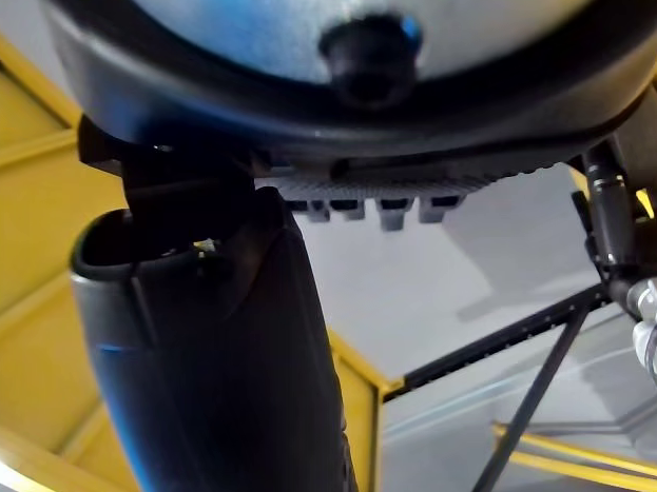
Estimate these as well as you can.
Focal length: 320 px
The distance from the camera to pixel (356, 185) comes out to eight centimetres.
The depth of pixel (387, 78) is five centimetres.
The camera depth at pixel (54, 18) is five centimetres.
Taking depth into account, pixel (337, 61) and pixel (387, 78) are one centimetre apart.
The actual distance between pixel (54, 18) and pixel (142, 288) is close to four centimetres.
Seen from the camera, pixel (142, 288) lies at a depth of five centimetres.
Looking through the camera, pixel (337, 61) is about five centimetres away.
The real-world distance between pixel (278, 459) and pixel (356, 185) is approximately six centimetres.
